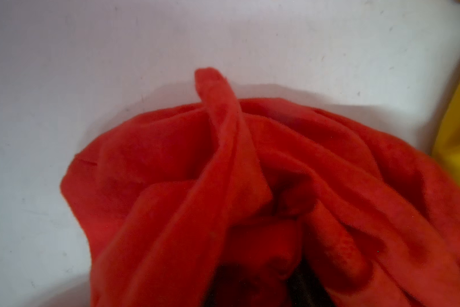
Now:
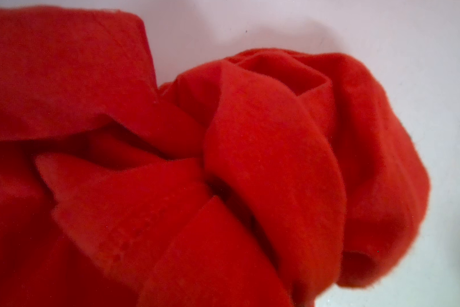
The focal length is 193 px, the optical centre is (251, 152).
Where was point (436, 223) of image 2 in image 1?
out of view
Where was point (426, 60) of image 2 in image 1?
out of view
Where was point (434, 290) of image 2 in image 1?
out of view
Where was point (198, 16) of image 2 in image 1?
out of view
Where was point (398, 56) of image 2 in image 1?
out of view
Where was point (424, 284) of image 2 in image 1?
out of view
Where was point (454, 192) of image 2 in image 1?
out of view
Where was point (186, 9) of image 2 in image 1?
out of view
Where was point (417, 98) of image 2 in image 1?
out of view
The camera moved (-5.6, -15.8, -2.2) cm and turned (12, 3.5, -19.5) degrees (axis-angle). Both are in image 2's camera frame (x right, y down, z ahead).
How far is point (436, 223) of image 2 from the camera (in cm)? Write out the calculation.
Match in image 1: out of view, so can't triangulate
Depth ≈ 12.4 cm
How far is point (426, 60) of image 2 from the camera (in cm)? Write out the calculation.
Match in image 1: out of view, so can't triangulate
Depth ≈ 12.2 cm
